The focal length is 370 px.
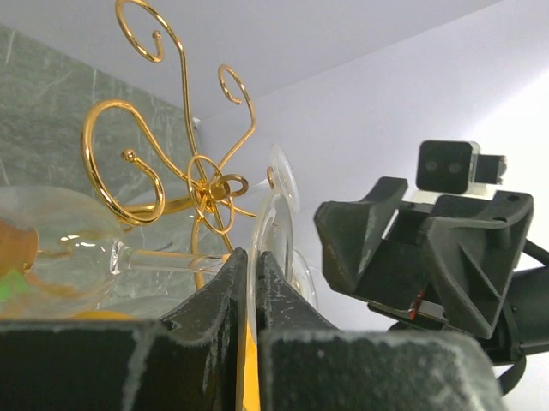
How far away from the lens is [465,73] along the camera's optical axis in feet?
2.660

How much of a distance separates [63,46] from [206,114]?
43.4 cm

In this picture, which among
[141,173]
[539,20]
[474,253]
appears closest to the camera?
[474,253]

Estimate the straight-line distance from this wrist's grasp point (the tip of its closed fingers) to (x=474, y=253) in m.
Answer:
0.127

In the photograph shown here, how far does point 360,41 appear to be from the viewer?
0.818 m

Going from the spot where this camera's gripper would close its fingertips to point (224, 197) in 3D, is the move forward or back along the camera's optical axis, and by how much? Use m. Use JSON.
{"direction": "forward", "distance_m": 0.109}

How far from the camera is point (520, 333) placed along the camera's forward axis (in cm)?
26.8

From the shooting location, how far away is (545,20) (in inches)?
30.04

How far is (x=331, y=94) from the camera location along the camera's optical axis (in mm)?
908

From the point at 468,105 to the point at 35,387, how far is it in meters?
0.925

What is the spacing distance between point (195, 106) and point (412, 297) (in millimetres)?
819

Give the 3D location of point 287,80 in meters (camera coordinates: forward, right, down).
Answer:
(0.914, 0.033, -0.309)

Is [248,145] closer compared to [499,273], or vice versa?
[499,273]

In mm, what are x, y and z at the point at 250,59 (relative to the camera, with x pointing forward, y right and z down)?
(778, -50, -307)

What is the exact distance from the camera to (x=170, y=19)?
0.599 metres

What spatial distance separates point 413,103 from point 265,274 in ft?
2.766

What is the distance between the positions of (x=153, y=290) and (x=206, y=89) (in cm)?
48.7

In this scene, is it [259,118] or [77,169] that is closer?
[77,169]

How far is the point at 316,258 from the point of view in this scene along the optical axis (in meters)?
0.913

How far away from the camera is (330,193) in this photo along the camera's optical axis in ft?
2.963

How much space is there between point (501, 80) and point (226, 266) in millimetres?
884

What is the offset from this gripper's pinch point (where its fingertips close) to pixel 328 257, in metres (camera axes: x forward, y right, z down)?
(0.069, 0.040, 0.012)

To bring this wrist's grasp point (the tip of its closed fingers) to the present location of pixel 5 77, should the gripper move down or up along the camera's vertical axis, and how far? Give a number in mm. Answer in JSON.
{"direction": "up", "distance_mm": 190}

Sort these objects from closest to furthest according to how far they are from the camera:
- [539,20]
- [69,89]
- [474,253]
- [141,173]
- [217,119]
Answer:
1. [474,253]
2. [69,89]
3. [141,173]
4. [539,20]
5. [217,119]

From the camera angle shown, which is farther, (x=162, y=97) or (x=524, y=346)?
(x=162, y=97)

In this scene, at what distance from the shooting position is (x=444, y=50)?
2.708ft

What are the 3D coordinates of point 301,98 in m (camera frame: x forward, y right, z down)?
(0.932, 0.068, -0.270)
